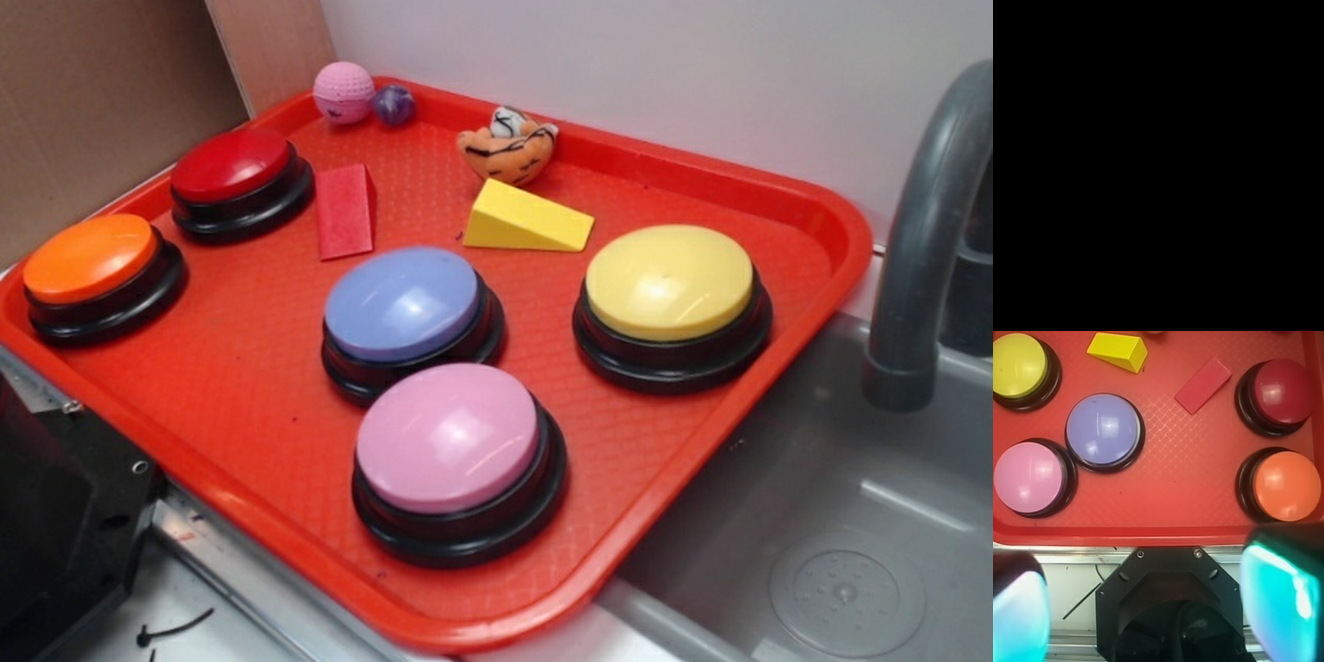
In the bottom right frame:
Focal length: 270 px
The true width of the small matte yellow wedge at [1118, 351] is 3.3 centimetres.
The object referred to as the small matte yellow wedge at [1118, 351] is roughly 6.5 centimetres long.
